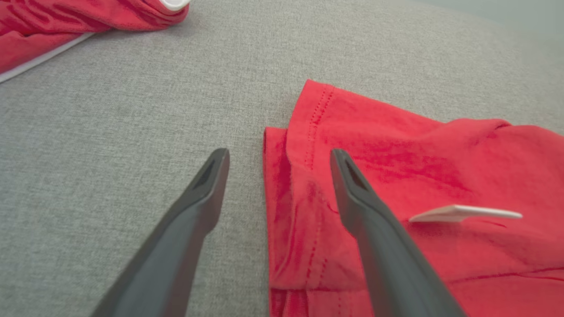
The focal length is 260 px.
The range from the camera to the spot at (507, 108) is 21cm.
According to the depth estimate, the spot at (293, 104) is 17cm from the camera.
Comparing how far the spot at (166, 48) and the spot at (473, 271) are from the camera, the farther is the spot at (166, 48).
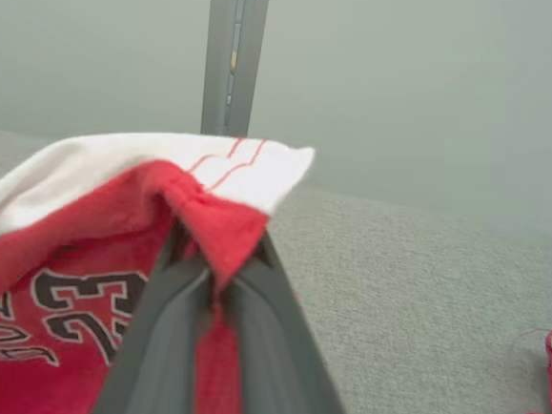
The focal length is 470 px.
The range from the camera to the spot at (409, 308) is 32cm.
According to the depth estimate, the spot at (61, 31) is 62cm from the camera.
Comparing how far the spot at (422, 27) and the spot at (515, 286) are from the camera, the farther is the spot at (422, 27).
